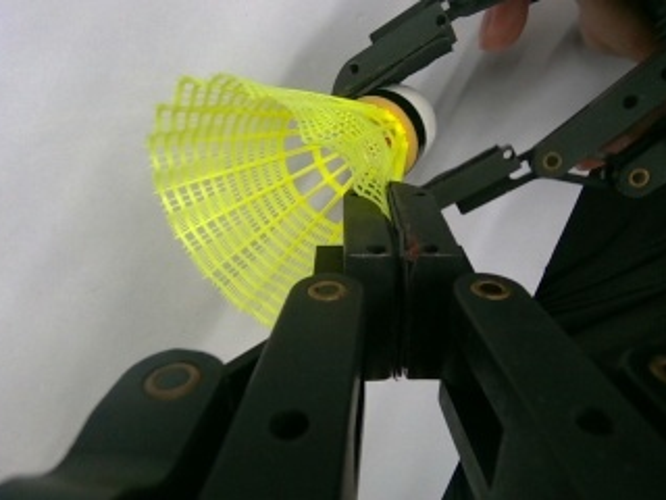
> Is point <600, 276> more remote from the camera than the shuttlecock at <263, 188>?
yes
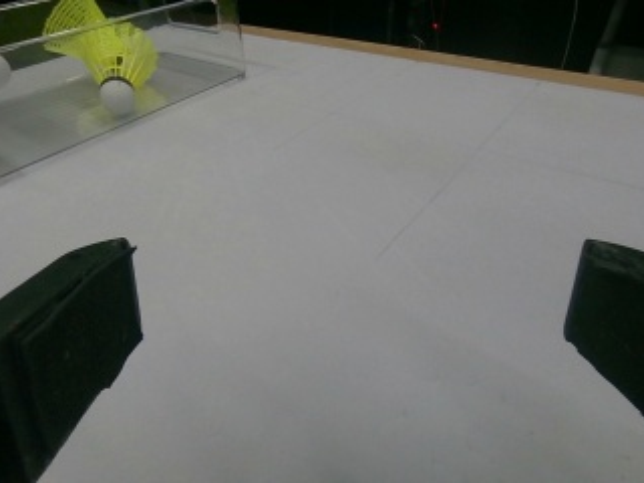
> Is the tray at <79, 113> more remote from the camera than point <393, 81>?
no
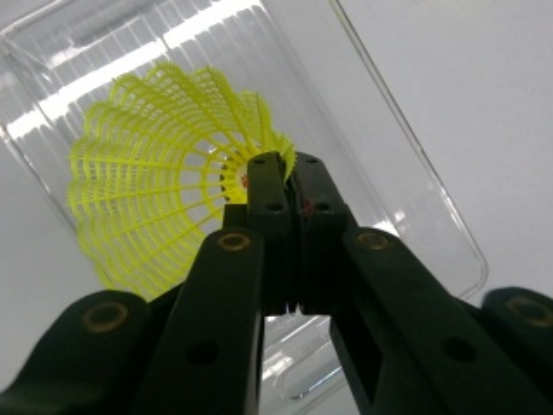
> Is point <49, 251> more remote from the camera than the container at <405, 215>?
no
